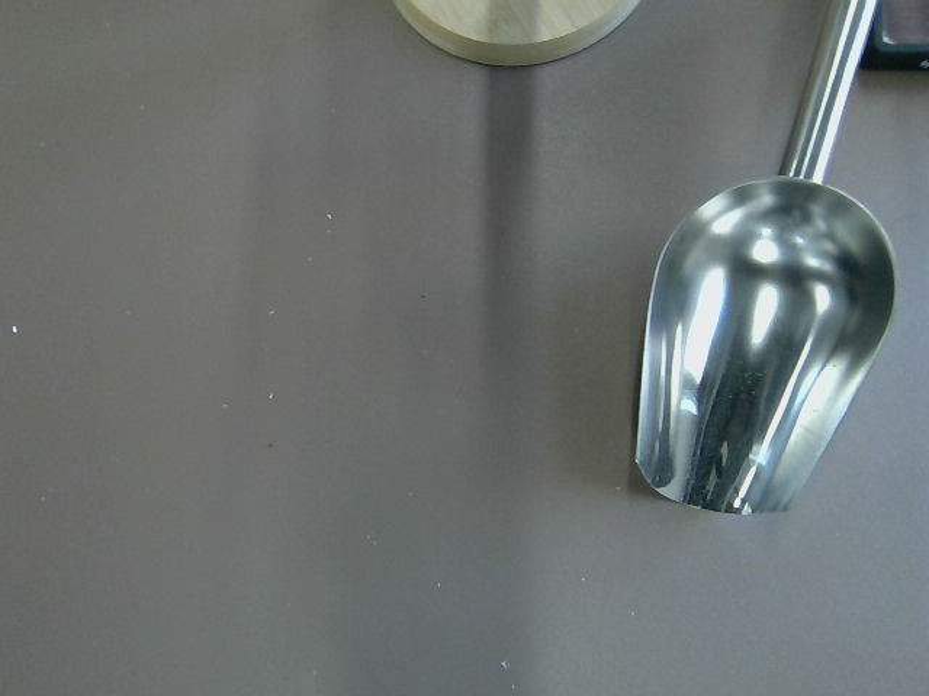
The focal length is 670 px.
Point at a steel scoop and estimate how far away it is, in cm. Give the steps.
Pixel: (772, 300)
Endpoints: (696, 211), (892, 309)
Size in the image = √((892 − 696)² + (309 − 211)²) = 219 px
Real size ≈ 8.9 cm
Depth = focal length × real size / size in the image = 670 × 8.9 / 219 = 27.2 cm
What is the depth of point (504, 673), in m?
0.309
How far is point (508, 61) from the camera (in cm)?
34.1
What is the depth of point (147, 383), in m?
0.342
